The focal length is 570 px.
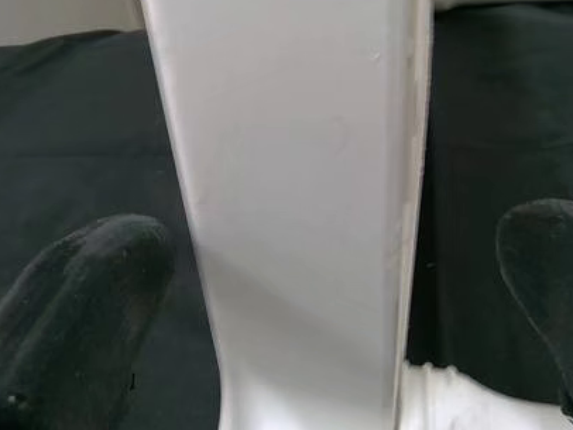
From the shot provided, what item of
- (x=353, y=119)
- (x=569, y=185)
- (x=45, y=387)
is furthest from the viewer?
(x=569, y=185)

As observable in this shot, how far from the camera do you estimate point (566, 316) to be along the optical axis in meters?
0.083

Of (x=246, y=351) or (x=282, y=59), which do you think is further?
(x=246, y=351)

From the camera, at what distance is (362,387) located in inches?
4.64

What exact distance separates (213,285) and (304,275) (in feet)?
0.057

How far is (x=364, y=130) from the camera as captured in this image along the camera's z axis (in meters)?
0.087

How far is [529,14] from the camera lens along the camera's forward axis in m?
0.495

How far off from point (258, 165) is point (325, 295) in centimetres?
2.8

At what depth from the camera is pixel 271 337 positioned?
113 mm

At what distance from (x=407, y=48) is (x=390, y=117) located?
10mm

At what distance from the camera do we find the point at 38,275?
0.073 metres

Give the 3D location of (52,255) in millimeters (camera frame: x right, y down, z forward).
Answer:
(-31, 5, 77)

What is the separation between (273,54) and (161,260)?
0.035 m

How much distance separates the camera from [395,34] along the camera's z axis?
0.257 feet

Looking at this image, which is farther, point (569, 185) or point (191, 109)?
point (569, 185)

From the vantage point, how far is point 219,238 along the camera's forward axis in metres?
0.101

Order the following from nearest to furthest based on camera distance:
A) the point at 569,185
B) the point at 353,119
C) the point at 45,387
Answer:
1. the point at 45,387
2. the point at 353,119
3. the point at 569,185

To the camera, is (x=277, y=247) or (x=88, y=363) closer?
(x=88, y=363)

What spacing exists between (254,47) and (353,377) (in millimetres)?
68

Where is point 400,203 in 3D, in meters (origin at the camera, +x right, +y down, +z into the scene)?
(0.019, -0.002, 0.095)

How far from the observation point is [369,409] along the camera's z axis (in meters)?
0.122

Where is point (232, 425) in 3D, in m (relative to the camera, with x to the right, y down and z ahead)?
(-0.012, 0.047, 0.134)

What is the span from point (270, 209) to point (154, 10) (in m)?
0.036
